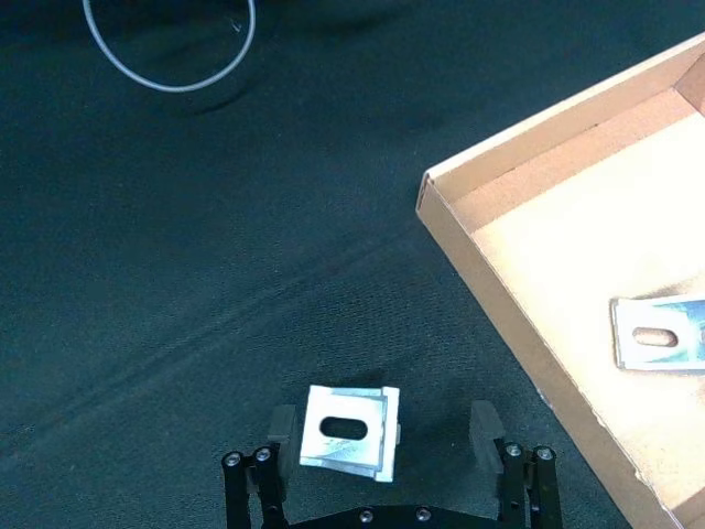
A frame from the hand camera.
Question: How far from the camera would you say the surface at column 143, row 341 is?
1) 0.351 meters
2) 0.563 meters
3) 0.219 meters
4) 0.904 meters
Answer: 3

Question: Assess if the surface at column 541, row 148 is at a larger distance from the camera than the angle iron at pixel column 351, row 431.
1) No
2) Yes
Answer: 2

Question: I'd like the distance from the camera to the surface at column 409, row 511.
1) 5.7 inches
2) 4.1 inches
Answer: 2

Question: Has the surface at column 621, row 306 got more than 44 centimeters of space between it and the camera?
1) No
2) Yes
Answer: 1

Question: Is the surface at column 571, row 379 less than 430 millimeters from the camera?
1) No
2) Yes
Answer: 2

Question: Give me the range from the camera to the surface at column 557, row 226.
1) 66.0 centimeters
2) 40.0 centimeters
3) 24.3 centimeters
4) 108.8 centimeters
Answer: 3

